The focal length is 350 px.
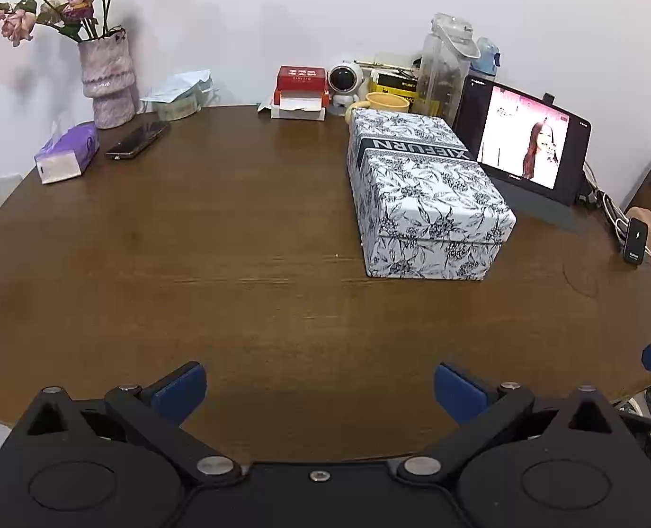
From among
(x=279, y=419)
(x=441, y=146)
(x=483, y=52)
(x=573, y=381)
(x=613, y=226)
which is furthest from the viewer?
(x=483, y=52)

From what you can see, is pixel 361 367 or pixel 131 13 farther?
pixel 131 13

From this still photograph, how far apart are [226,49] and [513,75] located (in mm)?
731

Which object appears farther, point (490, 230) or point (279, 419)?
point (490, 230)

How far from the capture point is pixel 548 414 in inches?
2.98

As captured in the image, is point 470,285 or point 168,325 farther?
point 470,285

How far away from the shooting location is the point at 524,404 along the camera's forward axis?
7.8 centimetres

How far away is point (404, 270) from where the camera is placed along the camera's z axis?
0.40 m

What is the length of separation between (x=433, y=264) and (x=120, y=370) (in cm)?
35.4

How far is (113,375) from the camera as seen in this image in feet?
0.94

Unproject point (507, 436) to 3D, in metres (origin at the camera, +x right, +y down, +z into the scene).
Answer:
(0.045, 0.042, 0.071)

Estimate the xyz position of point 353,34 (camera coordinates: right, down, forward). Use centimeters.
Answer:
(6.7, -53.1, 69.0)

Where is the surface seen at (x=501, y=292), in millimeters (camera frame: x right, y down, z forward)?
(222, 35, 407)

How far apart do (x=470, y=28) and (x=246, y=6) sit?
479 millimetres

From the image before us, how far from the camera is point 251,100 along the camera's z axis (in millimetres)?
788

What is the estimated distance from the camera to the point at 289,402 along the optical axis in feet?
0.95

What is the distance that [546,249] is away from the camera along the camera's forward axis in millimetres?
483

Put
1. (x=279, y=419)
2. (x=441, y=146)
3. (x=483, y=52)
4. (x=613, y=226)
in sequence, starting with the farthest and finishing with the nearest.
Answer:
(x=483, y=52) > (x=613, y=226) > (x=441, y=146) > (x=279, y=419)

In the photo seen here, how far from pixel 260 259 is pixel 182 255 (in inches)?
3.84

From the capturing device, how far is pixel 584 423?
71 millimetres

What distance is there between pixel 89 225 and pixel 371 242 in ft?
1.32

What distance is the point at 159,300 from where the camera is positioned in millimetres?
355

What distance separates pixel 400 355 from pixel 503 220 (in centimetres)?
18.1
